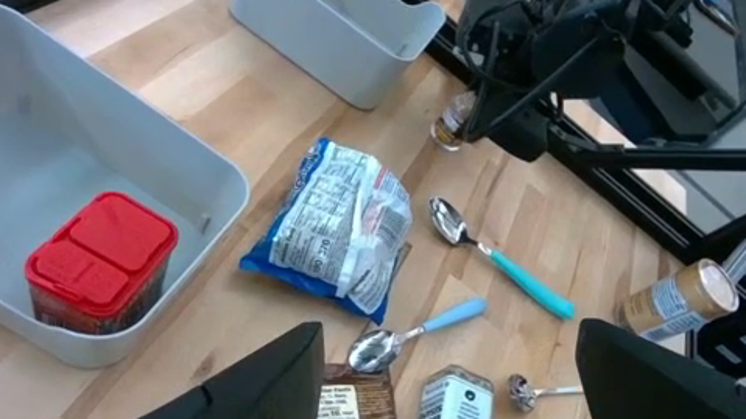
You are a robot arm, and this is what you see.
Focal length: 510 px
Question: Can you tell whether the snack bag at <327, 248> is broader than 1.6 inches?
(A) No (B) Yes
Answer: B

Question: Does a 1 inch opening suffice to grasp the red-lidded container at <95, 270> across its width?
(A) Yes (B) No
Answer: B

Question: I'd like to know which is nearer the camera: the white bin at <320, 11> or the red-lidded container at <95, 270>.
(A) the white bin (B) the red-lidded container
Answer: B

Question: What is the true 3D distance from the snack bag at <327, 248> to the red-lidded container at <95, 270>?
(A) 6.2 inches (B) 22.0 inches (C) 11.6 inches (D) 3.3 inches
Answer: A

